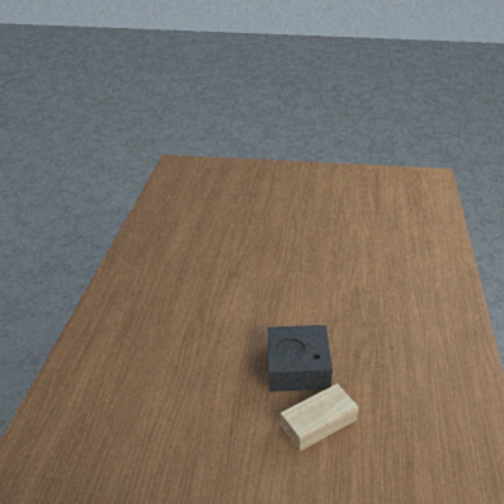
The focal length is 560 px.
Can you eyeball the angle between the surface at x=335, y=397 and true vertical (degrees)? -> 90 deg
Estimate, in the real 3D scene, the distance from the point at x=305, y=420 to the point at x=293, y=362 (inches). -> 3.1 inches
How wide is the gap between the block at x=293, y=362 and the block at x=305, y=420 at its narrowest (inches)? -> 0.5 inches
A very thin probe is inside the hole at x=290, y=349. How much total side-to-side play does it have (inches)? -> 1.5 inches
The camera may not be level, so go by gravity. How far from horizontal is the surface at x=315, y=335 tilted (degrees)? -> 0 deg
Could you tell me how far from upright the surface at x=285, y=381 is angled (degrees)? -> 0 deg
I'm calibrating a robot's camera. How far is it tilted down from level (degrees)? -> 36 deg
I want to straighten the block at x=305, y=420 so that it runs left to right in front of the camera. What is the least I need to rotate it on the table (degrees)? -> 29 deg
